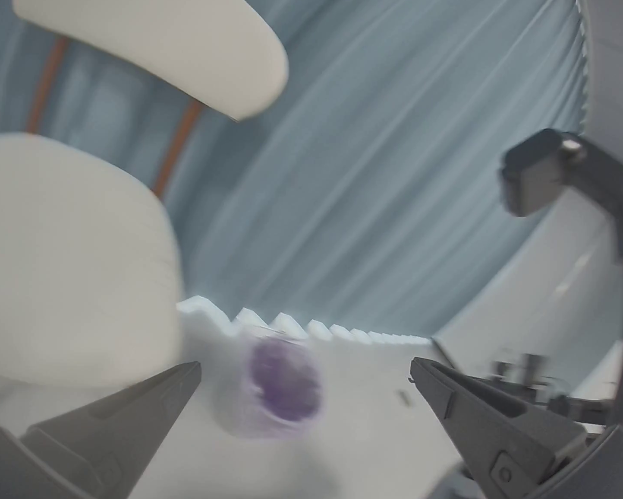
1. In this picture, how far from the camera is the point at (286, 360)? (Unit: metres) A rough figure will do.
0.55
2. Of the two, the point at (238, 136) and the point at (420, 188), which is closest to the camera?
point at (238, 136)
3. Distance of the point at (287, 94) relative to the point at (420, 188)? (Unit: metres) A rough figure will do.
0.57
4. how much deeper in the frame is the point at (360, 144) than the point at (287, 94)
(Unit: metres) A rough figure will do.
0.11
5. Where along the depth axis is the point at (383, 147), counting from the camera? (Unit: metres) A rough figure will do.
0.64
6. Give me the range from the camera to the point at (199, 402). (Unit: metres) A rough figure will do.
0.49
7. What distance separates the point at (286, 360) from the point at (383, 147)? (Unit: metres) A rough figure will do.
0.67
